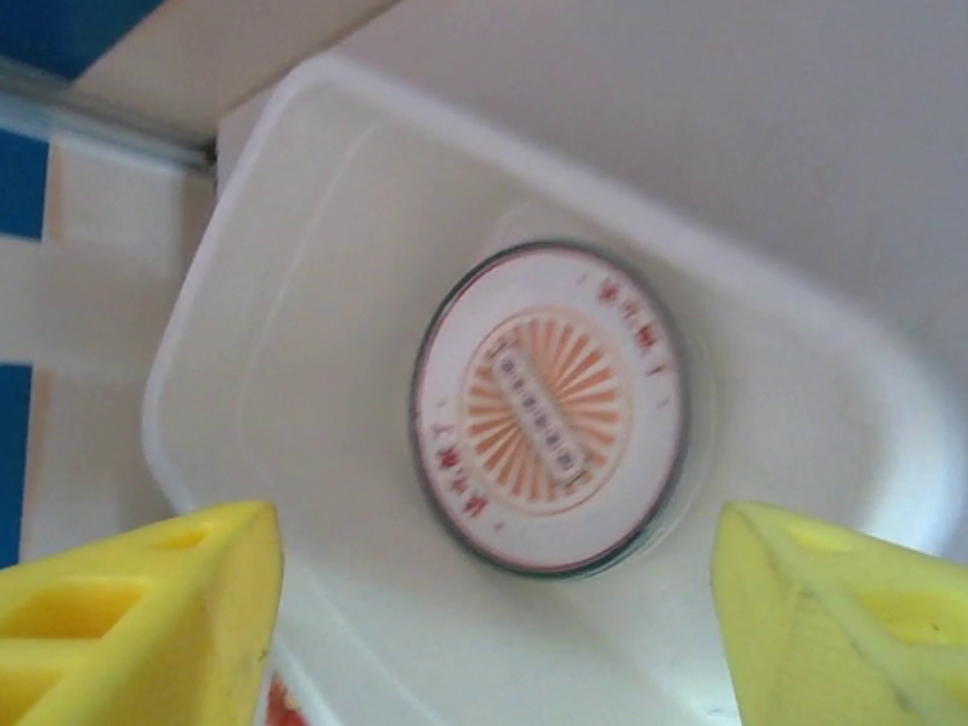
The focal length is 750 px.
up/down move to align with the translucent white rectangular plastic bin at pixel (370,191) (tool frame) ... 3 inches down
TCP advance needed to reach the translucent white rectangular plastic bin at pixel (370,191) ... 13 inches
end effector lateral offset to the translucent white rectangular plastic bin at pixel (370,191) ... 3 inches left
